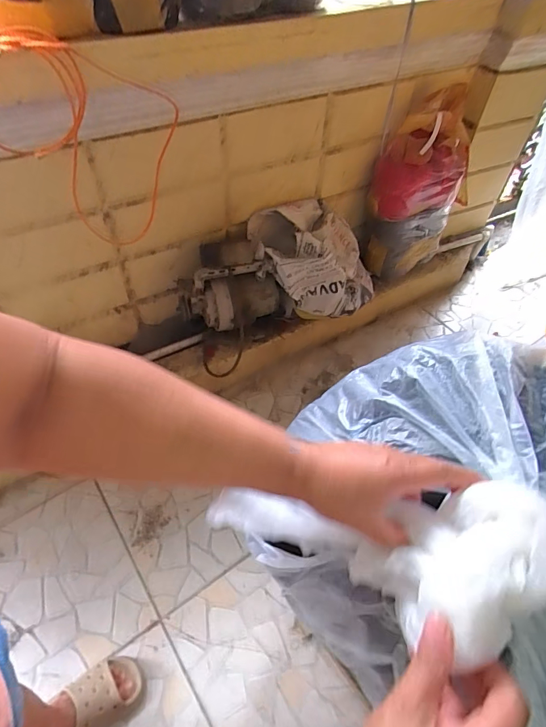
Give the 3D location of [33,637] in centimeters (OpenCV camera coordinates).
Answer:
(-53.7, 61.6, 93.5)

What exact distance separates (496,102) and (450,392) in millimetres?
1200

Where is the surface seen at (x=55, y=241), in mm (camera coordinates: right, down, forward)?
(-499, -281, 957)

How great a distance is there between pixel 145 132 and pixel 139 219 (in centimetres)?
20.3

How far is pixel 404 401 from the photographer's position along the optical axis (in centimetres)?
41.7

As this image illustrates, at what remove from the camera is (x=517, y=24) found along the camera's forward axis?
3.143 ft

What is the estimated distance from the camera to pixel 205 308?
115.3 centimetres

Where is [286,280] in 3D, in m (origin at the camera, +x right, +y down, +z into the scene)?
(0.036, -0.224, 1.129)

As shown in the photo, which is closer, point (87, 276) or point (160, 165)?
point (160, 165)

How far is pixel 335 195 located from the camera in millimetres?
1281

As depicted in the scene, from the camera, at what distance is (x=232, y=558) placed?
3.403 feet

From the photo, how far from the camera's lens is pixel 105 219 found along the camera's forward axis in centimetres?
96.8

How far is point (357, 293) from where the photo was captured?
1334 mm

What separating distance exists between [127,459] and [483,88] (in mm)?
1389

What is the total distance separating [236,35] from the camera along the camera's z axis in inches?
28.02

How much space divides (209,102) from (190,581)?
3.542 feet

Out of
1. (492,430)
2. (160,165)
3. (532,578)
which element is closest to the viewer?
(532,578)

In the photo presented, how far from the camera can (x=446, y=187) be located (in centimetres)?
123.1

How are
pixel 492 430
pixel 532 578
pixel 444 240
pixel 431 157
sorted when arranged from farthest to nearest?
pixel 444 240, pixel 431 157, pixel 492 430, pixel 532 578

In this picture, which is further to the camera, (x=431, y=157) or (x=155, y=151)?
(x=431, y=157)

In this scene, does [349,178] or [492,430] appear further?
[349,178]

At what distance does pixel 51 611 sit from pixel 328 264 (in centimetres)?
108.9

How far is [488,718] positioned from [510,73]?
4.710 ft
